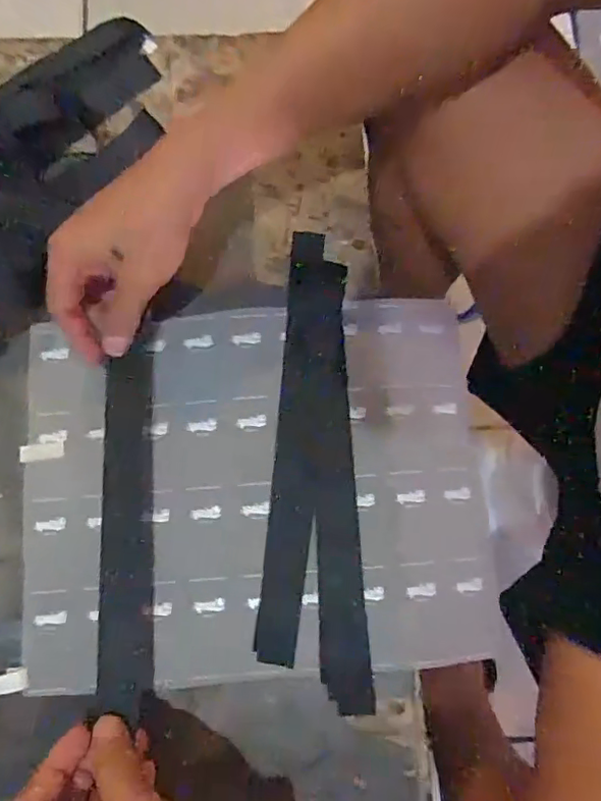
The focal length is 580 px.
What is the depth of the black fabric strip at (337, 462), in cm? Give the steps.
Edge pixels: (325, 262), (354, 716)
True size ~ 32.2 cm
Apparent size = sqrt((354 - 325)**2 + (716 - 262)**2) = 455 px
Depth = focal length * true size / apparent size = 580 * 32.2 / 455 = 41.0 cm
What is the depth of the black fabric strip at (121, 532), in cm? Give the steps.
Edge pixels: (138, 335), (126, 721)
True size ~ 27.1 cm
Apparent size = sqrt((138 - 126)**2 + (721 - 335)**2) = 386 px
Depth = focal length * true size / apparent size = 580 * 27.1 / 386 = 40.7 cm
